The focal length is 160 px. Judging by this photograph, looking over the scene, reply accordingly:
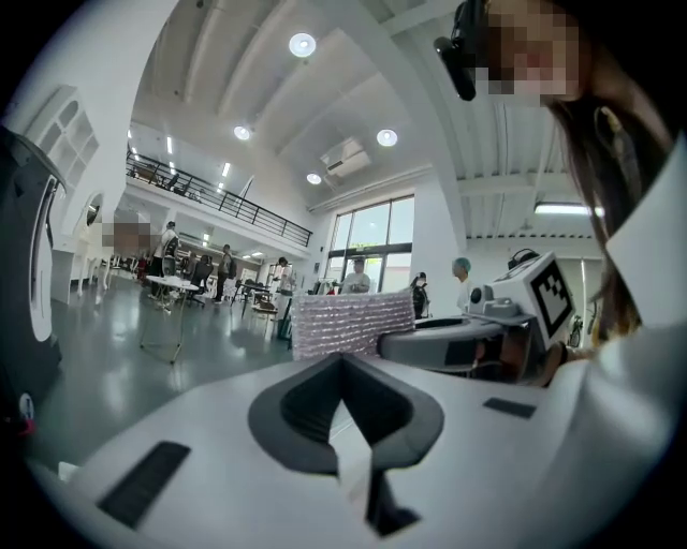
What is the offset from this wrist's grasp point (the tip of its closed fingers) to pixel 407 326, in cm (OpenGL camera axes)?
(5.4, 0.4, -2.9)

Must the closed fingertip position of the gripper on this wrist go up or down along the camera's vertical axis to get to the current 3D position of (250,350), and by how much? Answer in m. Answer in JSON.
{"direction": "down", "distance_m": 0.896}

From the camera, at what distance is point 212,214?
411.7 centimetres

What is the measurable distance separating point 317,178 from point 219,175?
4.32 meters

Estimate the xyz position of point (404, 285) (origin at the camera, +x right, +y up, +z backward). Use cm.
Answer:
(170.2, -32.6, -411.9)

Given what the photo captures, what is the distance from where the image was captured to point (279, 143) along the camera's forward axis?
4.70 m

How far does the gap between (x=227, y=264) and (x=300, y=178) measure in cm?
465.6

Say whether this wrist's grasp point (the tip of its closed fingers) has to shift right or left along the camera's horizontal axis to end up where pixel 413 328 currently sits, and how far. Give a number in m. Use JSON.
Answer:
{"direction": "right", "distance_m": 0.062}

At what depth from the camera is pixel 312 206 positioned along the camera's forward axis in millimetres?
6634

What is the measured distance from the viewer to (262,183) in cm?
525.5

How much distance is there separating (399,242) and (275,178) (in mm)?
5203

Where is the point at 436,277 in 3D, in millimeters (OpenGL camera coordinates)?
(2164, -82, -3320)

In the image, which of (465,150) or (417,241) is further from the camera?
(417,241)

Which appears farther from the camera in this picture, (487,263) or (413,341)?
(487,263)

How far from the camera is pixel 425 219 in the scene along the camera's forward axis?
377.8 centimetres

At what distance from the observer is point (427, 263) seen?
11.573 ft

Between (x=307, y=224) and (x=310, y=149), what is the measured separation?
10.066 feet

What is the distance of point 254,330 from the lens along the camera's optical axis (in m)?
2.53

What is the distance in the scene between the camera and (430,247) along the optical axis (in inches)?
139.81

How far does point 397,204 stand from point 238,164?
5.66 m

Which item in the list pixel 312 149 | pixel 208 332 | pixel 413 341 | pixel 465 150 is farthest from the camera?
pixel 312 149

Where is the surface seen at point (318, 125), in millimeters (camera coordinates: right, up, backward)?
(-666, 4502, -3866)

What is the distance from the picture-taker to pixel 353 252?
5.59 meters

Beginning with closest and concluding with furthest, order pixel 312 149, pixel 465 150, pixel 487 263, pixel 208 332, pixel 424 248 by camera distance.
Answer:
pixel 465 150
pixel 208 332
pixel 487 263
pixel 424 248
pixel 312 149

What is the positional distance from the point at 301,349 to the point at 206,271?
3.93m

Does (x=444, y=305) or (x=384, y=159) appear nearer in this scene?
(x=444, y=305)

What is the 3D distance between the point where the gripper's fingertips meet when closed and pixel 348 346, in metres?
0.006
